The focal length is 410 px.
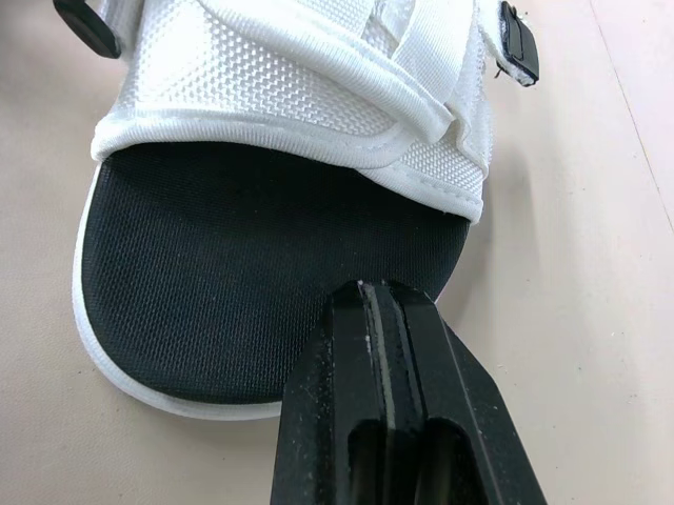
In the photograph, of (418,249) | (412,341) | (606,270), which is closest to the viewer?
(412,341)

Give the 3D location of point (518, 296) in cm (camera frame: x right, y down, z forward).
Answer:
(5.9, 1.4, 13.6)

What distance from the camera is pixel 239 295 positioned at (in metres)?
0.09

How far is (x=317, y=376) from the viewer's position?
6.3cm

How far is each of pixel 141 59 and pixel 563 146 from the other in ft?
0.55

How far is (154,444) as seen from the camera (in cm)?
8.9

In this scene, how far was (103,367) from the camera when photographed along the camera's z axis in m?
0.09

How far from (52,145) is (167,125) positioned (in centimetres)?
5.8

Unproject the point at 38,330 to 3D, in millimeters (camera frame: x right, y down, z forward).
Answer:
(-70, 18, 93)

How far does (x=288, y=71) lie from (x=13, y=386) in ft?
0.29

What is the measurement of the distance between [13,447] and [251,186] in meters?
0.07

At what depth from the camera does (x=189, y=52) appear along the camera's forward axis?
0.254ft

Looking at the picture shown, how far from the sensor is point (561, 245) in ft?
0.50

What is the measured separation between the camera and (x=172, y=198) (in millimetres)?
91

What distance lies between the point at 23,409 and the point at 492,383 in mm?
96

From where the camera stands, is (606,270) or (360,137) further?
(606,270)

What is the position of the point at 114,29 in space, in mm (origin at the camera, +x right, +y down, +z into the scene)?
(-47, -47, 84)

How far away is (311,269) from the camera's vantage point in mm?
102

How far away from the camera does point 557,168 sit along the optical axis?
170 mm

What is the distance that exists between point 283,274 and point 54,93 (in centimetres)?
9.1

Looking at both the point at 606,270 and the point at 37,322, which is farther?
the point at 606,270

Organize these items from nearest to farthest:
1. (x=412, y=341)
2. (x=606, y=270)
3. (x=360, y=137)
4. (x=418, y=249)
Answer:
(x=412, y=341) < (x=360, y=137) < (x=418, y=249) < (x=606, y=270)
